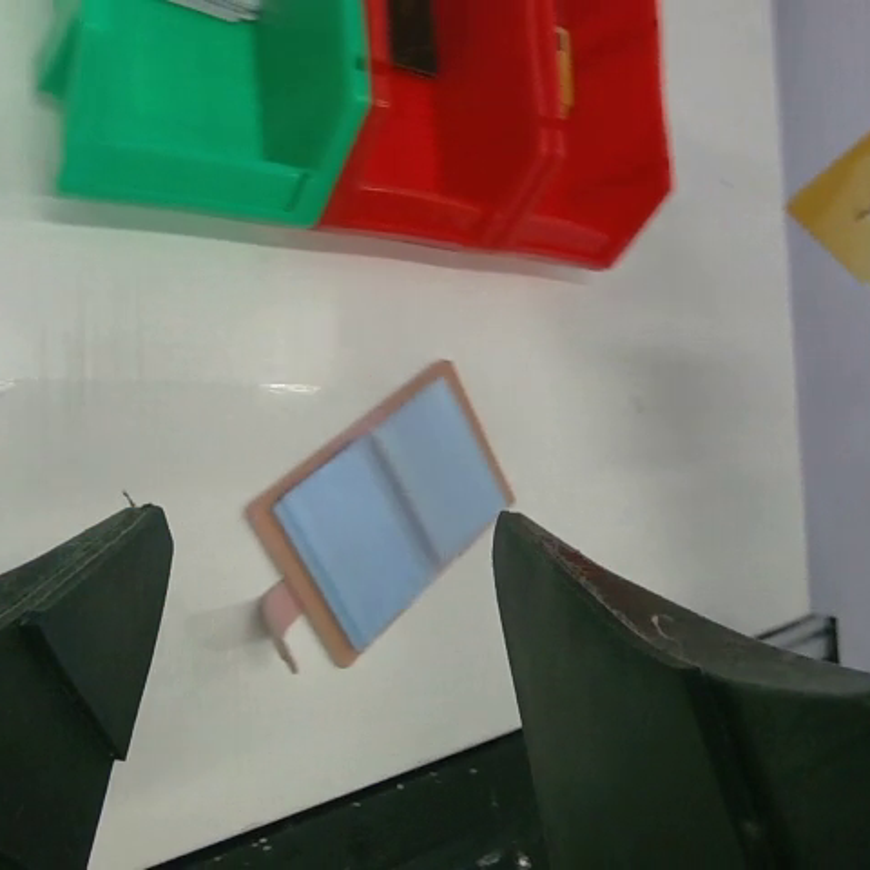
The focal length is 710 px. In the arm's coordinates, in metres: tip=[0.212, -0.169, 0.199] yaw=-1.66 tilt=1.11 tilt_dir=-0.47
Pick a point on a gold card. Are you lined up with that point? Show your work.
Gold card: pixel (860, 207)
Going straight down, the gripper lands at: (78, 511)
Offset right in the picture ≈ 0.281 m
Offset up in the picture ≈ 0.139 m
Picture right, in the arm's axes = (cos(yaw), sin(yaw)) = (cos(-1.66), sin(-1.66)) = (-0.089, -0.996)
Picture up, in the arm's axes = (-sin(yaw), cos(yaw)) = (0.996, -0.089)
Move = offset right × picture right + offset up × picture up = 0.281 × (-0.089, -0.996) + 0.139 × (0.996, -0.089) = (0.113, -0.292) m
Goal = tip + move = (0.212, -0.169) + (0.113, -0.292) = (0.325, -0.461) m
Length of the move = √(0.113² + (-0.292)²) = 0.313 m
Lined up (within 0.02 m)? 0.313 ≥ 0.02, so no
